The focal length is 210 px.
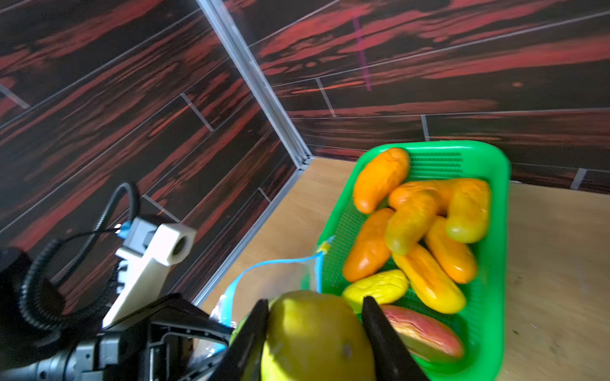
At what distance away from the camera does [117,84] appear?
46.2 cm

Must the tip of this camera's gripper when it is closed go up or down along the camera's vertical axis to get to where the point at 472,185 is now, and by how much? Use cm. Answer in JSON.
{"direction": "up", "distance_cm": 5.5}

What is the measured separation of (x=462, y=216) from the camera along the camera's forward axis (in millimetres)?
323

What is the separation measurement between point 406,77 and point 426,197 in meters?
0.205

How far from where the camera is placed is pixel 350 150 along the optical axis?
0.653 m

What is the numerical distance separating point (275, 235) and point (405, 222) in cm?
37.3

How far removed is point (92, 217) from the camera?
475 mm

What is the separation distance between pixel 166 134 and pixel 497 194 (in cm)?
69.3

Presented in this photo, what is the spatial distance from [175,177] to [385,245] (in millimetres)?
544

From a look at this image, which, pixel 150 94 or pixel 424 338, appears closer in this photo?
pixel 424 338

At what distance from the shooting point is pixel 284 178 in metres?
0.820

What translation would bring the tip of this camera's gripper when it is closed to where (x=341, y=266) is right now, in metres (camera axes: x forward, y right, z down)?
(0.332, 0.064, 0.095)

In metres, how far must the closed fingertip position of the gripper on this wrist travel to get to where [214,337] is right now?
0.137

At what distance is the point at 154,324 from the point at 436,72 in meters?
0.474

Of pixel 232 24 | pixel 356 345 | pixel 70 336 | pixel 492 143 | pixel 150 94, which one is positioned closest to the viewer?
pixel 356 345

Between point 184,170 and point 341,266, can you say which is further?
point 184,170

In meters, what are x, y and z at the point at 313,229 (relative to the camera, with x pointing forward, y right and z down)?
(0.565, 0.012, 0.100)

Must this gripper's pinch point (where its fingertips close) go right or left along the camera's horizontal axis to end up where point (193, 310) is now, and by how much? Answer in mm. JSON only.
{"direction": "left", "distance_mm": 108}

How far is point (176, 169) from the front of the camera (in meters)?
0.569

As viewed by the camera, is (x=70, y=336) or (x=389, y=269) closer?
(x=70, y=336)

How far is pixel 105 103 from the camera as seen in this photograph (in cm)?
45.6

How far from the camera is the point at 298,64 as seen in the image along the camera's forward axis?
1.705ft

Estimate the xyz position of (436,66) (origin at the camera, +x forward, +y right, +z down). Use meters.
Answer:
(0.346, 0.206, -0.186)

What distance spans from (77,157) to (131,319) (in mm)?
463

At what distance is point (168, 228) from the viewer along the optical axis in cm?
19.0

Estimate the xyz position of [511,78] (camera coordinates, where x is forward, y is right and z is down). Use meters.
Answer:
(0.302, 0.286, -0.147)

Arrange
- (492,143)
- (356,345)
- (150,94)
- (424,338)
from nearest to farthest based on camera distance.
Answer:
1. (356,345)
2. (424,338)
3. (492,143)
4. (150,94)
